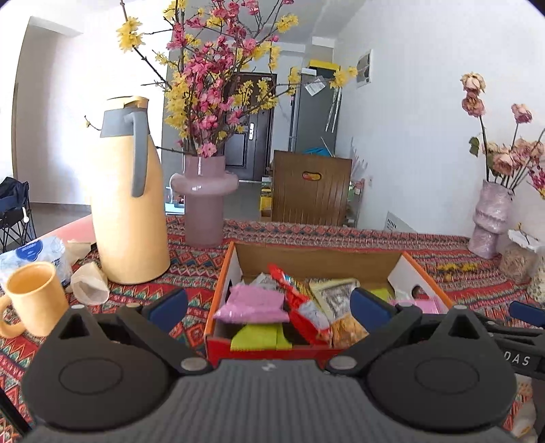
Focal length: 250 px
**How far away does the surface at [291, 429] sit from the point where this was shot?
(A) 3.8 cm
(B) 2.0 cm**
A

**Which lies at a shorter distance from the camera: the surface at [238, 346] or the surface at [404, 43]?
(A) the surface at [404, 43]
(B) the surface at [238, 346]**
B

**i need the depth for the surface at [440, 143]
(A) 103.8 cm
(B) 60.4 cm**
A

